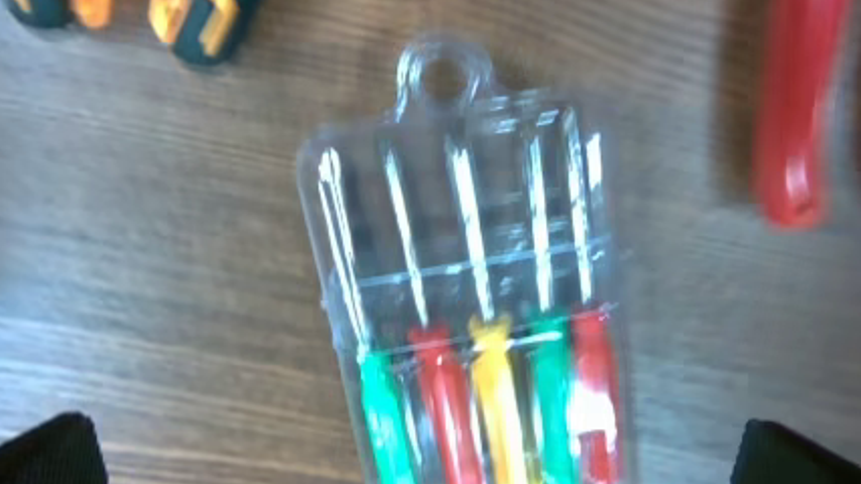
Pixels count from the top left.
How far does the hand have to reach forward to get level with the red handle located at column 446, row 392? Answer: Still 0.069 m.
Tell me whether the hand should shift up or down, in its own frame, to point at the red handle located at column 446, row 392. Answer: It's down.
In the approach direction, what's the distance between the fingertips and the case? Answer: 0.080 m.
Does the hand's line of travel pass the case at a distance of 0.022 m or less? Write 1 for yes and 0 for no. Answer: 1
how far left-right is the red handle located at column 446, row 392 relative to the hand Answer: 0.007 m to the right or so.
